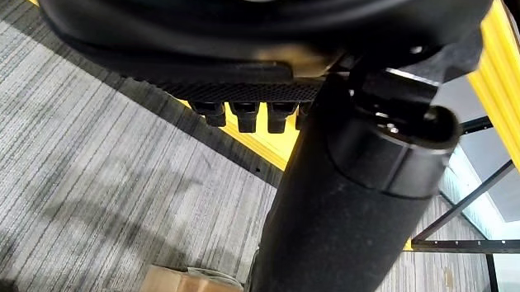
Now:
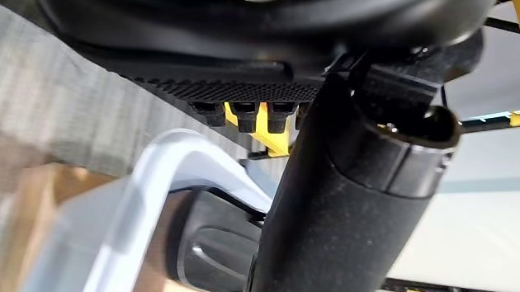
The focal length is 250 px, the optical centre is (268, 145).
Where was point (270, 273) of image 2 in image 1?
on the gripper
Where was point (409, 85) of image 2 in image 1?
on the gripper
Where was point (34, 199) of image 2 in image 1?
out of view
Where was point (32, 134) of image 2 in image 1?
[174, 225]
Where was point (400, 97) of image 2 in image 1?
on the gripper
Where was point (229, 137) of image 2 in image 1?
hidden
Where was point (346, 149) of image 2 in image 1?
on the gripper
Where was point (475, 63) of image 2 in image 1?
on the gripper
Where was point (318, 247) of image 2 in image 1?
on the gripper
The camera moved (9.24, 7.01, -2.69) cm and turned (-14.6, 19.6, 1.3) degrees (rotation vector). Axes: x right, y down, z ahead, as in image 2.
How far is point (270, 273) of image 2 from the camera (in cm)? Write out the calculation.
Same point in image 1: it moves with the camera, so can't triangulate
Depth ≈ 9.5 cm
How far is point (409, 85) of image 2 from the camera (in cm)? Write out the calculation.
Same point in image 1: it moves with the camera, so can't triangulate
Depth ≈ 5.8 cm
